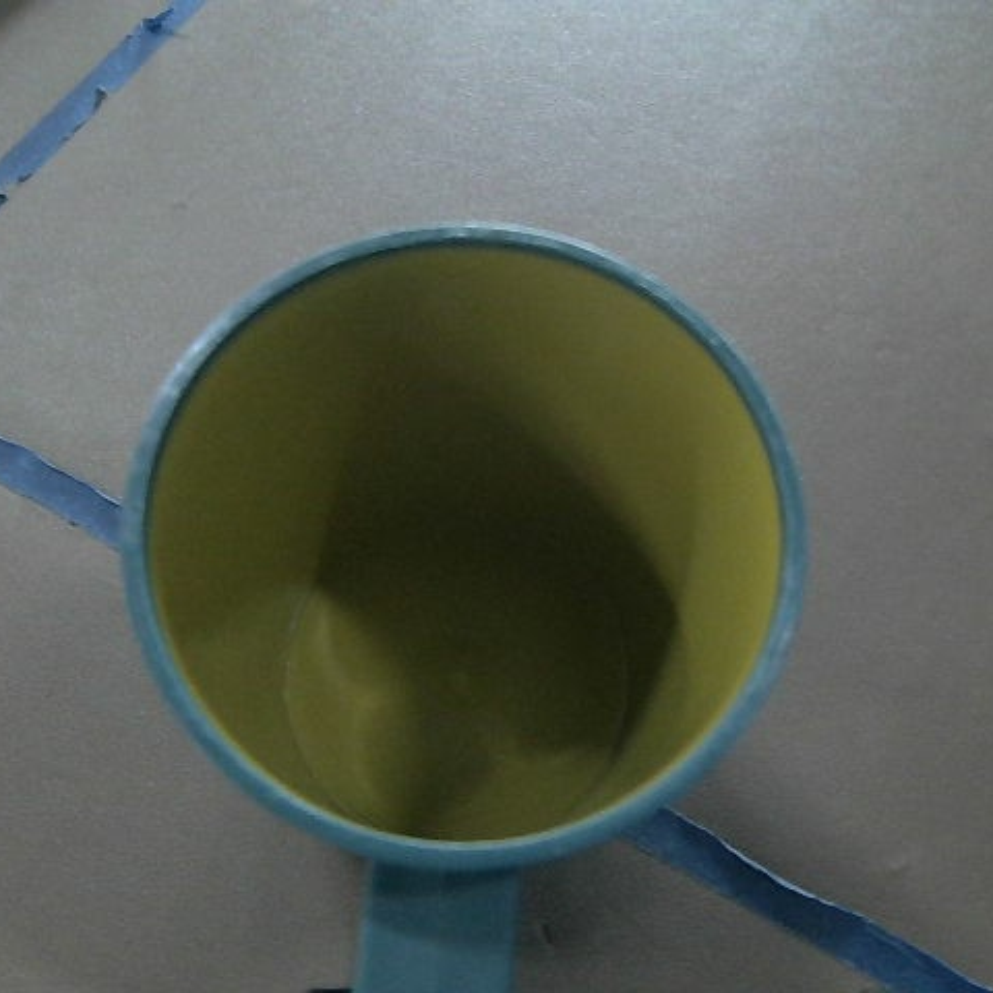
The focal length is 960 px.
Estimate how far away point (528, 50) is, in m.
0.280
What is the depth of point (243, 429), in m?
0.138
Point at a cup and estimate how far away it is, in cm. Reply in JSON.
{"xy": [462, 538], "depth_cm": 20.6}
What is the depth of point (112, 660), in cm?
19.9
